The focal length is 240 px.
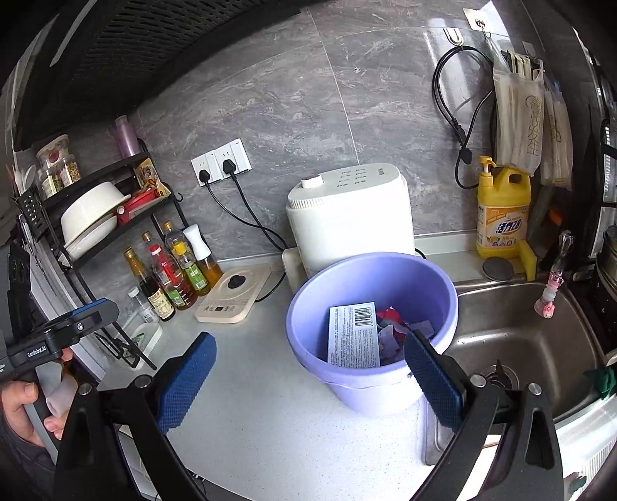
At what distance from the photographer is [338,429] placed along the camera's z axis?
0.913 ft

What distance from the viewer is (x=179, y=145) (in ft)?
1.81

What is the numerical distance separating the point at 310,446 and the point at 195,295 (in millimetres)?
585

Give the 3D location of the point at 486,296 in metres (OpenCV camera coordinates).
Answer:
(0.384, 0.070, 0.401)

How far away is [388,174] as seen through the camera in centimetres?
33.9

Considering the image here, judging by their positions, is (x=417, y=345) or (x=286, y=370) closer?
(x=417, y=345)

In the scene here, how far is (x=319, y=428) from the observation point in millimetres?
287

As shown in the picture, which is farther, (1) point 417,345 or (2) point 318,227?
(2) point 318,227

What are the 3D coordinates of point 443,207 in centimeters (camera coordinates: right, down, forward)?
(32.5, -13.8, 49.2)

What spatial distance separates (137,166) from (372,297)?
2.589ft

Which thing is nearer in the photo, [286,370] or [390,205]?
[390,205]

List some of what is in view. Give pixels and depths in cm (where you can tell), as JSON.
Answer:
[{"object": "yellow detergent bottle", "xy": [501, 215], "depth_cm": 38.0}, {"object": "steel sink", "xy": [531, 339]}, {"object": "barcode", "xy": [363, 316], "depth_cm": 30.2}]

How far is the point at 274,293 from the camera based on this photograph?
613 mm

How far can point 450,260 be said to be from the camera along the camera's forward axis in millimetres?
512

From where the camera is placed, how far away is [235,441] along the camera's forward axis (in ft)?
0.95

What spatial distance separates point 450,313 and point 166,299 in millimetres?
730

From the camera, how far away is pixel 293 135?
488 mm

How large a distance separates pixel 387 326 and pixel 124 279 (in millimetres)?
767
